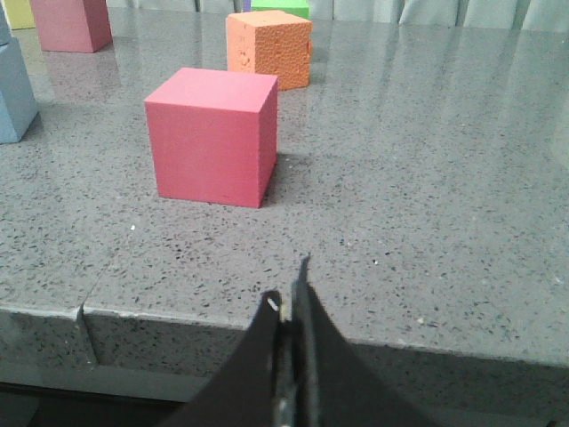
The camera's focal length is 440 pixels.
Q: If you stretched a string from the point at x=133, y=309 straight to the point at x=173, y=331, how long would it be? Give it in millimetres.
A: 20mm
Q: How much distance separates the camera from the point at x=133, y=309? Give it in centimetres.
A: 19.0cm
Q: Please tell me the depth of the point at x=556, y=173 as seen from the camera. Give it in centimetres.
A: 30.2cm
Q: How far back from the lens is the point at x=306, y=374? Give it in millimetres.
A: 79mm
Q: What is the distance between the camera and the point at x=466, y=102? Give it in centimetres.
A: 41.2cm
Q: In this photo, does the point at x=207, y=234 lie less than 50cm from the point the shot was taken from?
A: Yes
